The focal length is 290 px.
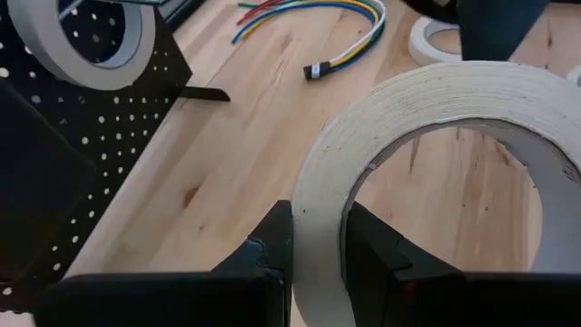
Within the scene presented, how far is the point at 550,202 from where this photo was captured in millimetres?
99

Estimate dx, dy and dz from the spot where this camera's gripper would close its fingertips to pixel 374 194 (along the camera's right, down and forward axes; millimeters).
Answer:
(69, 8, 176)

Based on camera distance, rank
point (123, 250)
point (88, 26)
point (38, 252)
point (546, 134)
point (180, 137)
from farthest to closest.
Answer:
point (180, 137)
point (123, 250)
point (88, 26)
point (38, 252)
point (546, 134)

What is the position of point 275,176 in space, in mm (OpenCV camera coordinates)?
(-19, 11, 315)

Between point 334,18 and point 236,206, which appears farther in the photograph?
point 334,18

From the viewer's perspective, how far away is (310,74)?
382 millimetres

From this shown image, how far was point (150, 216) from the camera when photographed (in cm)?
31.0

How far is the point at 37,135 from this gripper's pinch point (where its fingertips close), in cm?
15.9

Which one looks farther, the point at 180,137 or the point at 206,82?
the point at 206,82

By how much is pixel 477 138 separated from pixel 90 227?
0.400 metres

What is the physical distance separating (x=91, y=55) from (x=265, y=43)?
25.6 cm

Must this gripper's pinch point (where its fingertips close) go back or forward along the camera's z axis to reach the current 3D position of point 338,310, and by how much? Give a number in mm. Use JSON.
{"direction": "back", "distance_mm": 20}

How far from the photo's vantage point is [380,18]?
0.417m

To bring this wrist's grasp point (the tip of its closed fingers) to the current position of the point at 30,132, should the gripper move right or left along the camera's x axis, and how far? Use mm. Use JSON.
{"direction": "left", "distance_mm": 149}

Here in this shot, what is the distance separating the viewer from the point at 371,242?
0.074m

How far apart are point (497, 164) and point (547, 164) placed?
22.1 centimetres

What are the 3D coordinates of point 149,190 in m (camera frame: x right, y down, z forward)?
(-0.162, 0.027, 0.330)

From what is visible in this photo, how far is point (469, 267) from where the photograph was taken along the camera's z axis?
23.7 centimetres

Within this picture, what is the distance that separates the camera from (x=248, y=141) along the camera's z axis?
348 millimetres

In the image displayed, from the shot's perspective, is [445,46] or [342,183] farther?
[445,46]

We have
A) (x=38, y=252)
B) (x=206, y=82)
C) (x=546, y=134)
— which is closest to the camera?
(x=546, y=134)

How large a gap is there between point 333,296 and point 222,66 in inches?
16.20

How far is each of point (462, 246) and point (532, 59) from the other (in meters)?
0.265

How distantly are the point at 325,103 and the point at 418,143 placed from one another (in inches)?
4.67

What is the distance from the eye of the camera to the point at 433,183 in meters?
0.282

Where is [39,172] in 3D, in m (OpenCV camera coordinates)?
(-0.141, 0.003, 0.162)

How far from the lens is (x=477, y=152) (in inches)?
11.54
